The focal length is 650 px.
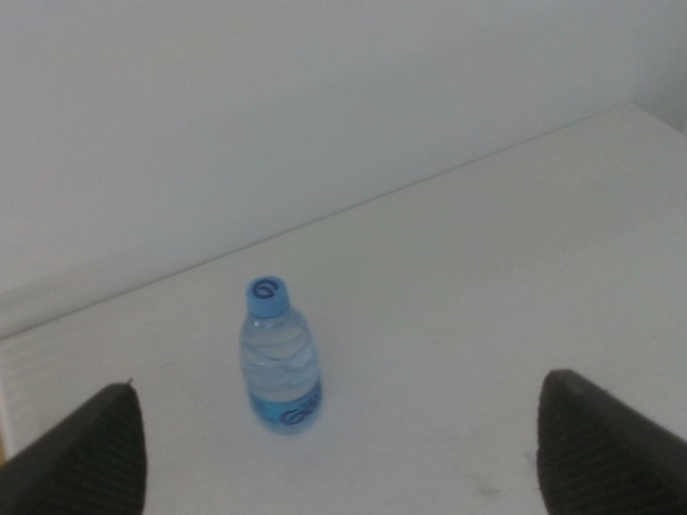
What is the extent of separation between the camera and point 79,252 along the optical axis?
646 millimetres

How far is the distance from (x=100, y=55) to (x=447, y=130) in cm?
41.8

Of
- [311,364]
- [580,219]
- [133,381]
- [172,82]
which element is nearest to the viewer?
[311,364]

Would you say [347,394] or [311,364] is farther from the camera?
[347,394]

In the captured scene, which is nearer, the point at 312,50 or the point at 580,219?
the point at 312,50

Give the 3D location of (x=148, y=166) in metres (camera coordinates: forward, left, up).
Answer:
(0.621, 0.188, 0.088)

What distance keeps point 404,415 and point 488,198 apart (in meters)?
0.32

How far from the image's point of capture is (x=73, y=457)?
0.291ft

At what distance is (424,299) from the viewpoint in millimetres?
683

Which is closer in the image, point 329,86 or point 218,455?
point 218,455

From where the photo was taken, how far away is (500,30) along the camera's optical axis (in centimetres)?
72.9

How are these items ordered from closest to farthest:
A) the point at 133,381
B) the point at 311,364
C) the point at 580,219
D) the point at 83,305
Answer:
1. the point at 311,364
2. the point at 133,381
3. the point at 83,305
4. the point at 580,219

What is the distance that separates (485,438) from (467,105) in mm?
402

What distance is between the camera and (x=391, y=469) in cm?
54.9

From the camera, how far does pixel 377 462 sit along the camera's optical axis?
21.80 inches

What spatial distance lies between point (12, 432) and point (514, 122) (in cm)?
66.8

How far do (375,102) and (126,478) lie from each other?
64.0 cm

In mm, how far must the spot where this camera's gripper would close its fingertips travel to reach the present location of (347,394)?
494

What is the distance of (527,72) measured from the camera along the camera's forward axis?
79.5cm

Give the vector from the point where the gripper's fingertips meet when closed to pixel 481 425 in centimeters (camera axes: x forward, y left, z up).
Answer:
(45.5, -12.1, -11.6)

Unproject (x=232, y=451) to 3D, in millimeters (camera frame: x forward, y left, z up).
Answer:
(568, 98, -171)

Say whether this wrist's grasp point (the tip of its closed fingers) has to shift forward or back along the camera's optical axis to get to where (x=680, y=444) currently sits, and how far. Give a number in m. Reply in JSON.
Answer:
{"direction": "back", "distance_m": 0.029}

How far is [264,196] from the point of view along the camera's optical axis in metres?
0.72

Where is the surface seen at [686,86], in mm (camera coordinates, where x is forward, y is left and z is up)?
(971, -500, 250)

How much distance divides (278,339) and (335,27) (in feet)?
1.03

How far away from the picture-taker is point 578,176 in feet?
2.67

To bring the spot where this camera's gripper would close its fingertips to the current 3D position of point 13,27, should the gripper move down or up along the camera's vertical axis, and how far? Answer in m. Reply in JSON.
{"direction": "up", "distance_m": 0.206}
